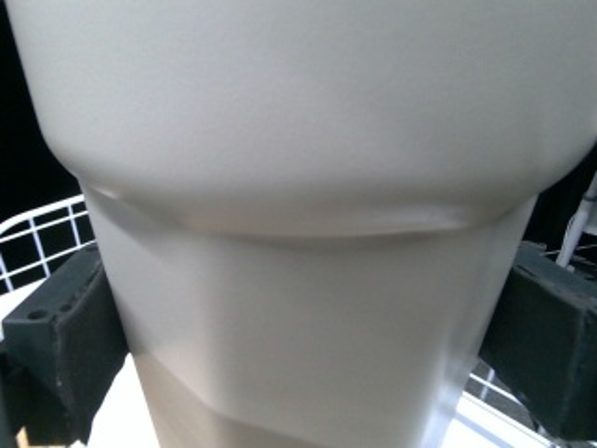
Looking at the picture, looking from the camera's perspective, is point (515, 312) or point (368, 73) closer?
point (368, 73)

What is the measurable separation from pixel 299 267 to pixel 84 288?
0.043 meters

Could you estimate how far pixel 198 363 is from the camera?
0.062 m

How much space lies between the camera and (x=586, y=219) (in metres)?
1.553

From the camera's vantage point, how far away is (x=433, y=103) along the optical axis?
0.133 ft

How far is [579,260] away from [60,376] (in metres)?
2.061

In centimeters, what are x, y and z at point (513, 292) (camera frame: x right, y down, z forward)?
(4.1, 1.3, 8.1)

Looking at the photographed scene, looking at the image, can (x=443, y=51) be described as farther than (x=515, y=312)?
No

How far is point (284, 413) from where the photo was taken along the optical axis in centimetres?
6.6

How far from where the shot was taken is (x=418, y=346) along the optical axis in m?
0.063

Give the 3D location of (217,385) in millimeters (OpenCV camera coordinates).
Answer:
(-13, 26, 64)

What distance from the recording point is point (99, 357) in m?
0.071

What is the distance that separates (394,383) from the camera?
6.6 cm

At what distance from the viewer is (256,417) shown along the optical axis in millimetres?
67

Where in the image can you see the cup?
[314, 232]

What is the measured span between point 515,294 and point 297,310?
4.8cm

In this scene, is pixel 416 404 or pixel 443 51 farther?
pixel 416 404

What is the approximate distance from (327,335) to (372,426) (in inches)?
0.98
